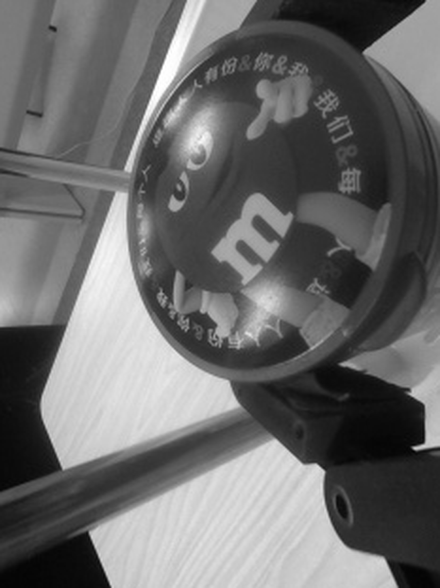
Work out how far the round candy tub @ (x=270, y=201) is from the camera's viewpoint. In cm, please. ~7.0 cm
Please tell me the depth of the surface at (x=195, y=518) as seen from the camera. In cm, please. ~33.8 cm
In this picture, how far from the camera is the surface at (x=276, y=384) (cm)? ~8.2 cm
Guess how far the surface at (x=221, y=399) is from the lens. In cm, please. ~31.4 cm
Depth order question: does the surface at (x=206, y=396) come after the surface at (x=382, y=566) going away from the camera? Yes
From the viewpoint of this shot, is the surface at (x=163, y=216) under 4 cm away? No
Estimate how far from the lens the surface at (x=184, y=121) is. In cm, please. ~8.4 cm
